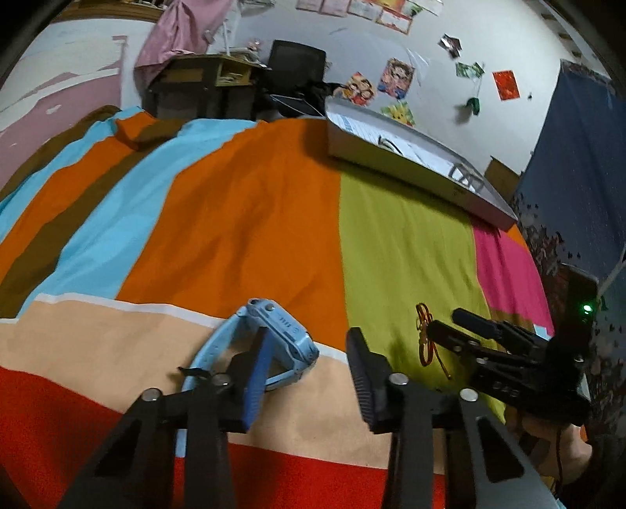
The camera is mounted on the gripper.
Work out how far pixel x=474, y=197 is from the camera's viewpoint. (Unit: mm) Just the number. 264
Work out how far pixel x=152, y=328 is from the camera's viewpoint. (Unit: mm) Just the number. 136
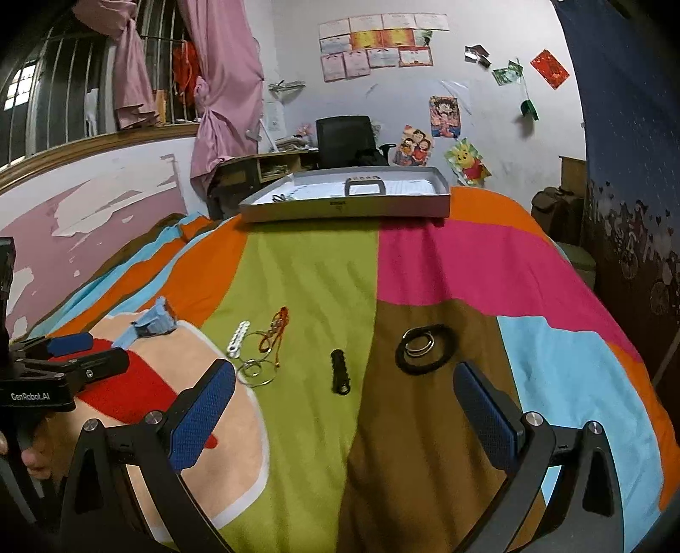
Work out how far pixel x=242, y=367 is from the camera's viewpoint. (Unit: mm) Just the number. 260
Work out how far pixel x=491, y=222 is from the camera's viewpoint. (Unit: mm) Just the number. 350
